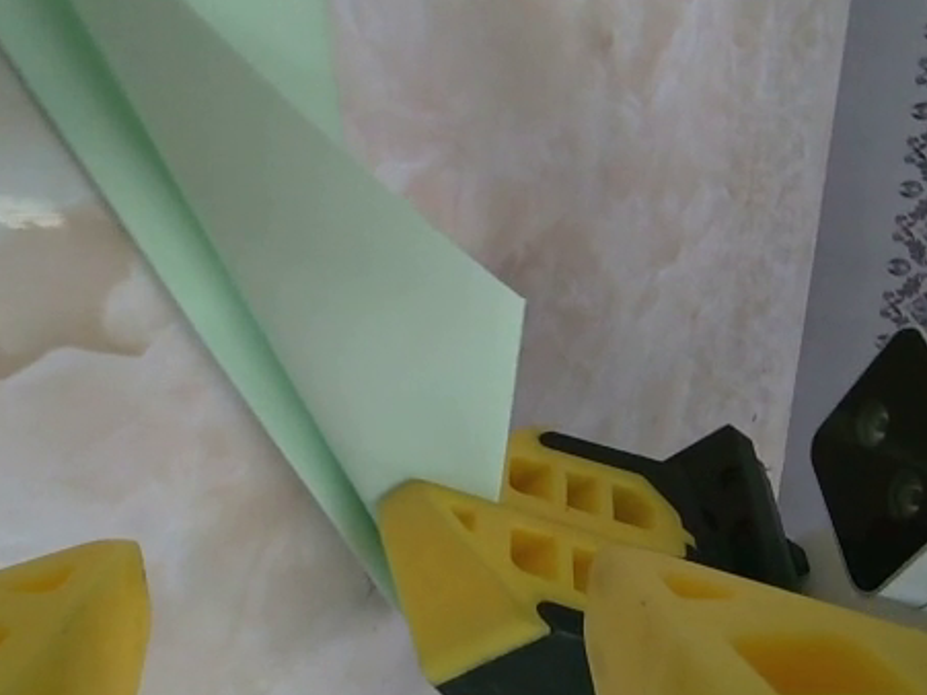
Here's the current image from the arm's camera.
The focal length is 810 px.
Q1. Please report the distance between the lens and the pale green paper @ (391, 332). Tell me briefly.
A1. It's about 15.0 centimetres away.

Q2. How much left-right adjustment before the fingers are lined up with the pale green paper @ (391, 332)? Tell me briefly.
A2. 0.4 centimetres right to line up with the pale green paper @ (391, 332).

